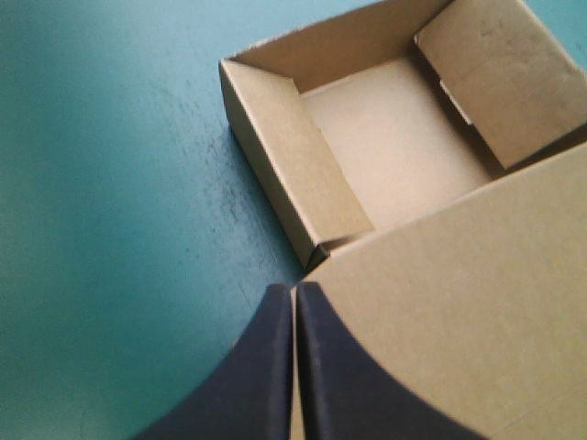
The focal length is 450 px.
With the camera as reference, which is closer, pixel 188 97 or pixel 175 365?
pixel 175 365

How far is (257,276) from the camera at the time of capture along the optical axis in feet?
1.393

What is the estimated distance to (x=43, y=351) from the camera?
388mm

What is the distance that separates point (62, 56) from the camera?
1.664 feet

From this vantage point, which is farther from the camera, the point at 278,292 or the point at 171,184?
the point at 171,184

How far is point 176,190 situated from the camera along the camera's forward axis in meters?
0.453

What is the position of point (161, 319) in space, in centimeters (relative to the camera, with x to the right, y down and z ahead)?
(-11.3, 10.9, 40.4)

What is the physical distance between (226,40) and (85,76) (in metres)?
0.160

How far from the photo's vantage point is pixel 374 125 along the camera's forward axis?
1.637 ft

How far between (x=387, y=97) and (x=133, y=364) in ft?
1.227

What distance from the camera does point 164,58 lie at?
1.692ft

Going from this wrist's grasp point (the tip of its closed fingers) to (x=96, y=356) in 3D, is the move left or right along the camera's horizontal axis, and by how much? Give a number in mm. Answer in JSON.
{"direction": "left", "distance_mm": 166}

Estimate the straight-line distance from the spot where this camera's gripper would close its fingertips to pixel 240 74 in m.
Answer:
0.297

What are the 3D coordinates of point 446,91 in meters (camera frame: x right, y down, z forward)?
(0.173, -0.118, 0.505)

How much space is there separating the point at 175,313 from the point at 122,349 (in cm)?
5.1

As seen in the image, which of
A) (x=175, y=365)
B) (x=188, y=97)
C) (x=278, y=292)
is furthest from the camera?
(x=188, y=97)

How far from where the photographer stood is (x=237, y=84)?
1.205 ft

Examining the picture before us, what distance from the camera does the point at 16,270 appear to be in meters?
0.413

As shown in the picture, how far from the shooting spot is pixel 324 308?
101mm

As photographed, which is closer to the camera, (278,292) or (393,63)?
(278,292)

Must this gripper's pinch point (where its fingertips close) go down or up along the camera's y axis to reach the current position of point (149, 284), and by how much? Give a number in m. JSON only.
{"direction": "down", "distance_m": 0.048}

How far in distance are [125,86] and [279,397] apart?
0.488 meters

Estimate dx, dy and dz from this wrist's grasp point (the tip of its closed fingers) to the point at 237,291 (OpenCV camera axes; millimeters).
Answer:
(-50, 55, 298)

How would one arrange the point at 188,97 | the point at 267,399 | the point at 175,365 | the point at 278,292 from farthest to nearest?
the point at 188,97 > the point at 175,365 > the point at 278,292 > the point at 267,399

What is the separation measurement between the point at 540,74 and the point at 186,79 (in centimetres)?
34.9

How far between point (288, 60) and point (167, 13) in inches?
8.19

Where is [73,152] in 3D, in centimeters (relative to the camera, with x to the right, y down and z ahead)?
(-21.8, -4.5, 46.2)
